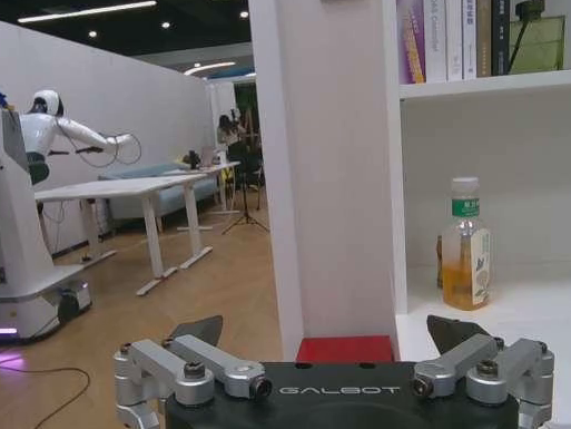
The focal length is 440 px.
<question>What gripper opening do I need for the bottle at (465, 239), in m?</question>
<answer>I'd put it at 0.070 metres.</answer>
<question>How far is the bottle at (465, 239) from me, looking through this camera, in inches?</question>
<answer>Close to 25.8 inches.</answer>
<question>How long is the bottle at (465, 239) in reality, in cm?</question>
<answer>Around 20.3 centimetres, longest side.</answer>
